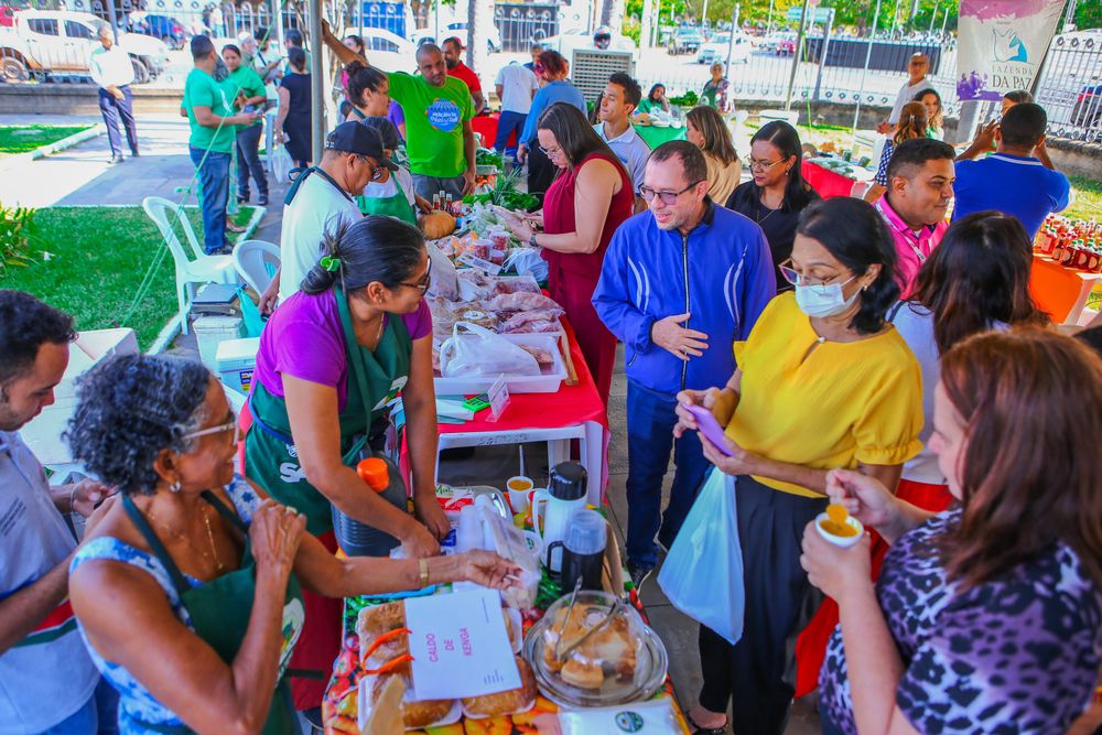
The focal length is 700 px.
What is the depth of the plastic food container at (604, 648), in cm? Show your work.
Endpoints: (523, 649), (666, 649)
Physical size ≈ 32.3 cm
Apparent size = 666 − 523 = 143 px
Distance from the camera = focal length × physical size ÷ apparent size = 700 × 32.3 ÷ 143 = 158.1 cm
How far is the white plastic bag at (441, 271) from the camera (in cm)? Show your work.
Endpoints: (433, 242), (436, 297)
Physical size ≈ 29.2 cm
Apparent size = √((436 − 433)² + (297 − 242)²) = 55 px
Distance from the camera = focal length × physical size ÷ apparent size = 700 × 29.2 ÷ 55 = 371.6 cm
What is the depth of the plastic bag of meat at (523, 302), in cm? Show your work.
Endpoints: (487, 305), (555, 302)
Physical size ≈ 35.9 cm
Apparent size = √((555 − 487)² + (305 − 302)²) = 68 px
Distance from the camera = focal length × physical size ÷ apparent size = 700 × 35.9 ÷ 68 = 369.6 cm
